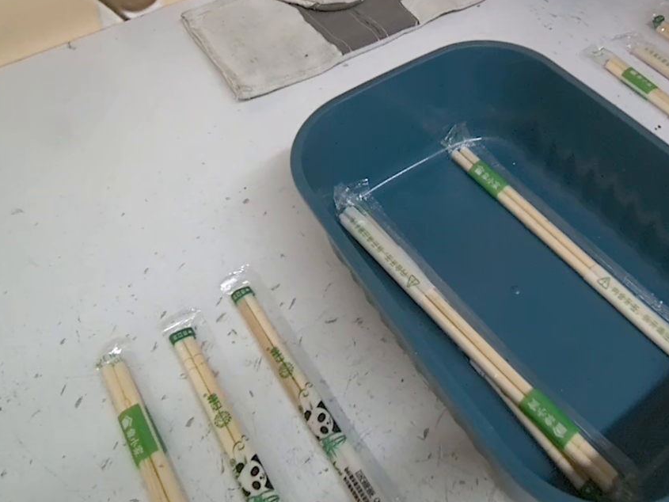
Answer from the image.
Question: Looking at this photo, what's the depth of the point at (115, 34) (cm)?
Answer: 49.6 centimetres

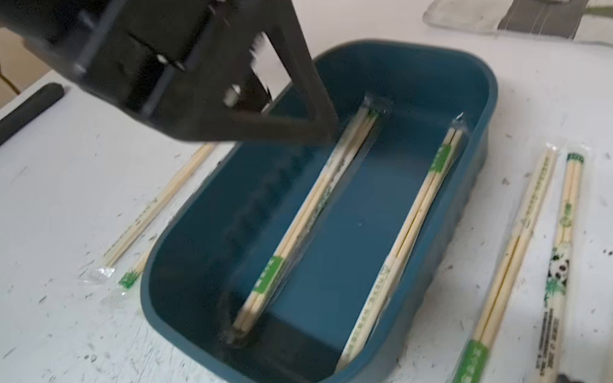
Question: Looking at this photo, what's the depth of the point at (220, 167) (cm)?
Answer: 29.9 centimetres

